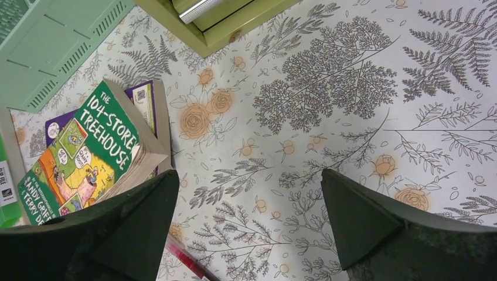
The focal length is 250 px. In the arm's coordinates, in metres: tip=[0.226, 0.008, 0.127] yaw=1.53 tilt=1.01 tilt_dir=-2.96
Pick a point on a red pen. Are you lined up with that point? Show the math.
Red pen: pixel (188, 257)
Spot straight below the gripper: (290, 172)
Error right in the picture ≈ -0.118 m
Error up in the picture ≈ -0.098 m
Picture right, in the arm's axes = (cos(yaw), sin(yaw)) = (cos(1.53), sin(1.53)) = (0.041, 0.999)
Picture up, in the arm's axes = (-sin(yaw), cos(yaw)) = (-0.999, 0.041)
Move = error right × picture right + error up × picture up = -0.118 × (0.041, 0.999) + (-0.098) × (-0.999, 0.041) = (0.093, -0.122) m
New position = tip + move = (0.226, 0.008) + (0.093, -0.122) = (0.319, -0.114) m
Distance to move = √(0.093² + (-0.122)²) = 0.153 m
Lined up (within 0.02 m)? 0.153 ≥ 0.02, so no
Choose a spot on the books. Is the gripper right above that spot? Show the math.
Books: pixel (88, 152)
Spot straight below the gripper: (290, 172)
Error right in the picture ≈ -0.228 m
Error up in the picture ≈ 0.023 m
Picture right, in the arm's axes = (cos(yaw), sin(yaw)) = (cos(1.53), sin(1.53)) = (0.041, 0.999)
Picture up, in the arm's axes = (-sin(yaw), cos(yaw)) = (-0.999, 0.041)
Move = error right × picture right + error up × picture up = -0.228 × (0.041, 0.999) + 0.023 × (-0.999, 0.041) = (-0.032, -0.227) m
New position = tip + move = (0.226, 0.008) + (-0.032, -0.227) = (0.194, -0.219) m
Distance to move = √((-0.032)² + (-0.227)²) = 0.229 m
Lined up (within 0.02 m)? 0.229 ≥ 0.02, so no
